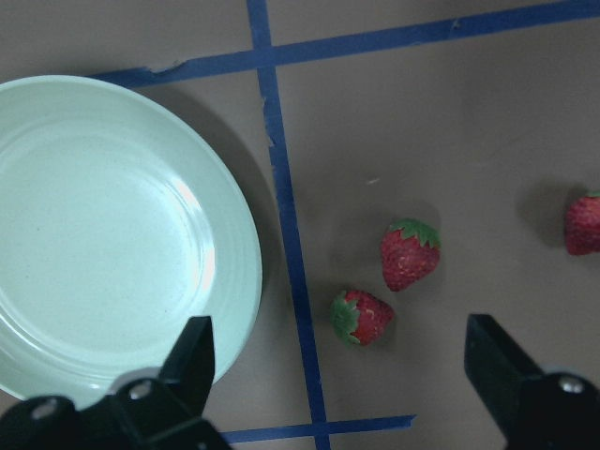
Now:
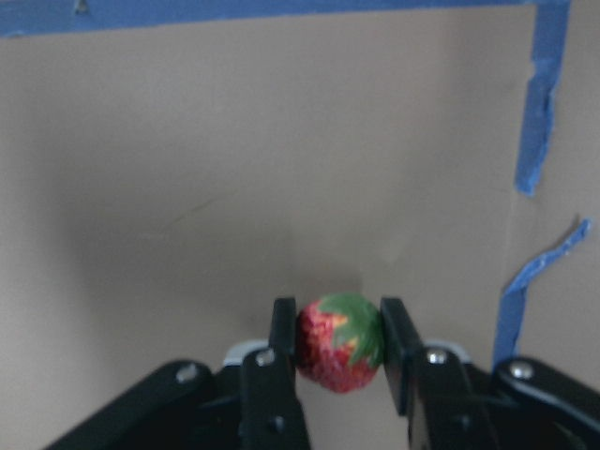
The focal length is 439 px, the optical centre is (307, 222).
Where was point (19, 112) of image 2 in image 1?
[409, 88]
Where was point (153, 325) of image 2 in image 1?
[469, 228]
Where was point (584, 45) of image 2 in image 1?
out of view
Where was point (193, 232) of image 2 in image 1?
[505, 158]
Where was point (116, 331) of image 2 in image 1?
[444, 234]
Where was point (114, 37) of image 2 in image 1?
[475, 38]
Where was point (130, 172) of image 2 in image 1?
[471, 121]
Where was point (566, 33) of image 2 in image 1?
out of view
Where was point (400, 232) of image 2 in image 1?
out of view
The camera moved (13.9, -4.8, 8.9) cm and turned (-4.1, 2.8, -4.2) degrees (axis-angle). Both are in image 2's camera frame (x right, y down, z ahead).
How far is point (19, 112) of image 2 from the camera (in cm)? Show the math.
Match in image 1: (409, 88)
Lens distortion: small
With the camera's turn undone = (409, 88) rotated by (4.1, -2.8, 4.2) degrees = (400, 62)
Shift in x = 400 - 19 = 381 px
Pixels from centre = 400 - 307 = 93 px
Depth = (focal length * move right - pixels from centre * move ahead) / shift = (439 * 13.9 - 93 * 8.9) / 381 = (6102.1 - 827.7) / 381 = 5274.4 / 381 = 13.8 cm
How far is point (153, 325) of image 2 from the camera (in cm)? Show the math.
Match in image 1: (469, 228)
Lens distortion: small
With the camera's turn undone = (469, 228) rotated by (4.1, -2.8, 4.2) degrees = (445, 208)
Shift in x = 445 - 153 = 292 px
Pixels from centre = 445 - 307 = 138 px
Depth = (focal length * move right - pixels from centre * move ahead) / shift = (439 * 13.9 - 138 * 8.9) / 292 = (6102.1 - 1228.2) / 292 = 4873.9 / 292 = 16.7 cm
